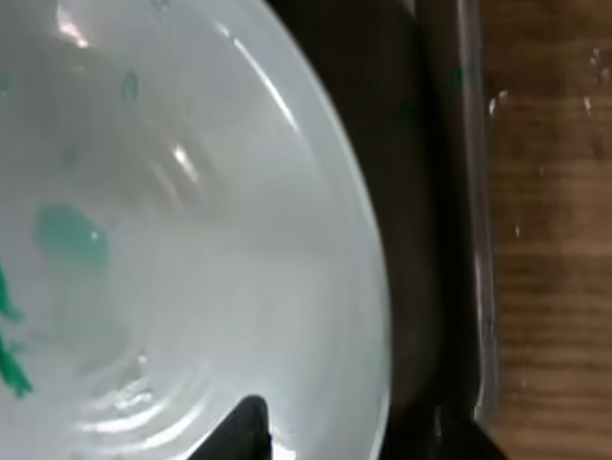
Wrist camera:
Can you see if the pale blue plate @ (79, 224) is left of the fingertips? yep
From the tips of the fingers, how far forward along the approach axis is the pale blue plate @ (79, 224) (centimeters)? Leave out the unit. 5.8
